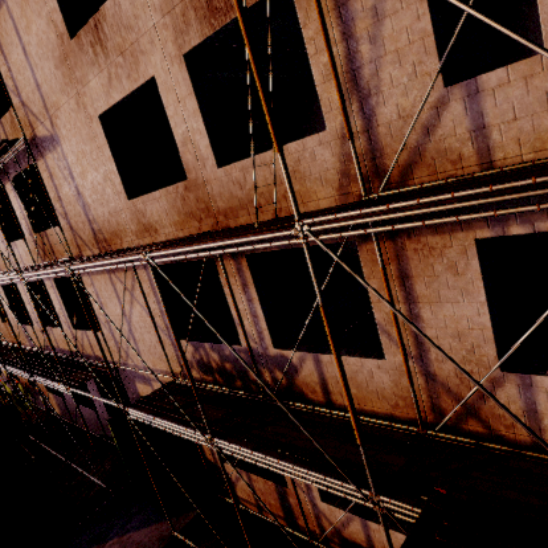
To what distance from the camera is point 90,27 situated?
1009 centimetres

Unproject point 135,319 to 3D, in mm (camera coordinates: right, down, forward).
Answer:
(-4185, 1399, 13907)

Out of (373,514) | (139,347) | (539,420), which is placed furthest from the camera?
(139,347)

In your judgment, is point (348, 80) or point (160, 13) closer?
point (348, 80)

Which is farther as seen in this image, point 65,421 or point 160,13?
point 65,421

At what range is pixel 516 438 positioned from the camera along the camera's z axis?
19.6 feet

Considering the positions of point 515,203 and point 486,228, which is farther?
point 486,228

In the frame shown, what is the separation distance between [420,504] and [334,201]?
459cm

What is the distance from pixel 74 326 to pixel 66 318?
0.45 m

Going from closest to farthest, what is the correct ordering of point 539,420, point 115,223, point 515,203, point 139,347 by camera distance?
point 515,203, point 539,420, point 115,223, point 139,347

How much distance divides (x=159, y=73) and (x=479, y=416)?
8.79m

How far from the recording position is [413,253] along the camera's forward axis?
615 cm

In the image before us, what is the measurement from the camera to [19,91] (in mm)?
14033

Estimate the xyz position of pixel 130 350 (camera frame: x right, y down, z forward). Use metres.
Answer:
(-4.68, 2.53, 15.05)

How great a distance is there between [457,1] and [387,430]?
6441 millimetres

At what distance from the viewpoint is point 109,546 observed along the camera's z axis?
43.9ft

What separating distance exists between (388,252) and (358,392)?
3.05 m

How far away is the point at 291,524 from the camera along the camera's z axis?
37.9ft

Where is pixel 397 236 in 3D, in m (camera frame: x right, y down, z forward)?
(1.90, -0.57, 6.24)

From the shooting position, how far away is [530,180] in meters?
3.19

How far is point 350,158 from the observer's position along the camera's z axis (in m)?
6.37

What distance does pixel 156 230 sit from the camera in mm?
11163

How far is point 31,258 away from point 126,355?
22.8 feet
